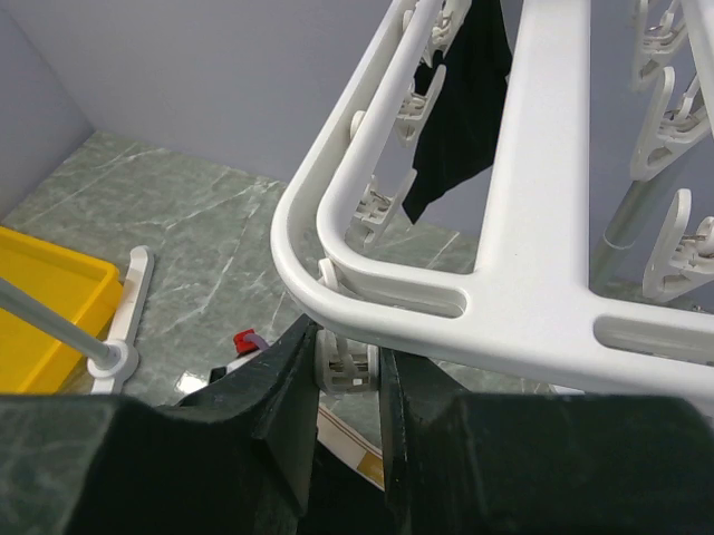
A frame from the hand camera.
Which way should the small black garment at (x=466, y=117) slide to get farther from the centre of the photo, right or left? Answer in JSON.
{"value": "right"}

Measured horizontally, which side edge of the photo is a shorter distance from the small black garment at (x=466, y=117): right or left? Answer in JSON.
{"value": "right"}

